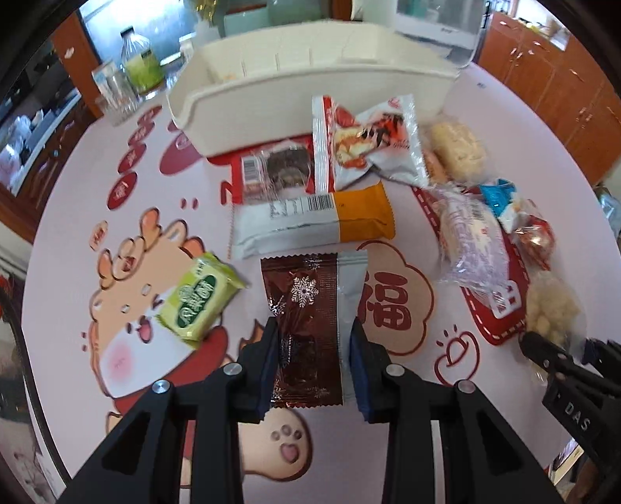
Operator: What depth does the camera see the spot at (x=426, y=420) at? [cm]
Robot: approximately 4.8 cm
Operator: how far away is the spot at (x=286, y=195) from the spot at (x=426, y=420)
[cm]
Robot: approximately 18.0 cm
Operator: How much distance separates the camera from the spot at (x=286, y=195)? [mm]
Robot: approximately 194 mm
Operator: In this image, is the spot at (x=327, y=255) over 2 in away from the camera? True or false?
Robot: true
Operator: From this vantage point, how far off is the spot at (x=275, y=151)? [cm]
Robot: approximately 23.6 cm
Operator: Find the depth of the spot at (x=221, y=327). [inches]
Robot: approximately 6.5 in
